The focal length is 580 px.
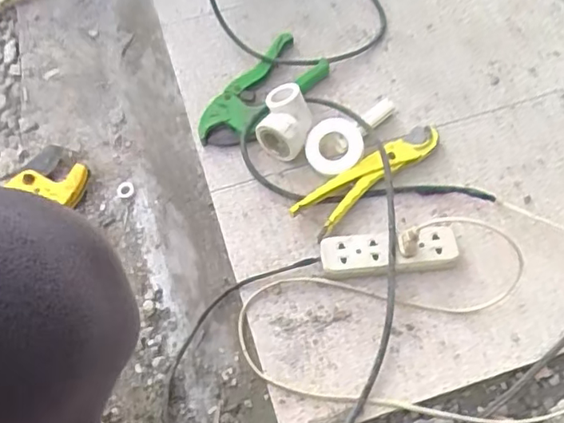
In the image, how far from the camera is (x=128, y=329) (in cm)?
26.8

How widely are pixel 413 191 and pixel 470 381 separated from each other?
0.711 feet

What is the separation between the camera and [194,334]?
2.059 ft

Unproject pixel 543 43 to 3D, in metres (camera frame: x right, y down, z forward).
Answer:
(0.340, -0.219, 0.748)

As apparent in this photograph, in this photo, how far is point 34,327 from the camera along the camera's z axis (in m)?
0.21

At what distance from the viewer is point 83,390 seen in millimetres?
231

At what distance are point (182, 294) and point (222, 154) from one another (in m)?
0.18

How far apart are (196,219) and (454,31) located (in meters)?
0.42

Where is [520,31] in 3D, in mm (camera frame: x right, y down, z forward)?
(315, -238, 760)

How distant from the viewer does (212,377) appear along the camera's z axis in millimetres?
602

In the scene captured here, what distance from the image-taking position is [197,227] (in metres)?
0.68

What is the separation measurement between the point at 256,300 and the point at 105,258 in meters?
0.36

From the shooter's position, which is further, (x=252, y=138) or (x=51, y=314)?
(x=252, y=138)

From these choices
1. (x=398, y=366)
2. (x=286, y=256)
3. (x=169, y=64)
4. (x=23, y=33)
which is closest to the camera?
(x=398, y=366)

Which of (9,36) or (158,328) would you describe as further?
(9,36)

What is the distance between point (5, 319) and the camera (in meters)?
0.20

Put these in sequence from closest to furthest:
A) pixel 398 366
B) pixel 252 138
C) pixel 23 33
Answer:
pixel 398 366 < pixel 252 138 < pixel 23 33

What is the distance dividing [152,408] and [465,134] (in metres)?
0.48

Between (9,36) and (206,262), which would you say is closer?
(206,262)

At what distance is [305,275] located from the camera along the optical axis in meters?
0.62

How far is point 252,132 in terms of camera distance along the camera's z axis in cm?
70.2

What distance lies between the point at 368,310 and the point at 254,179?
0.680 ft

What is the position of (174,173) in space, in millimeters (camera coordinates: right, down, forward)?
(-132, -47, 708)
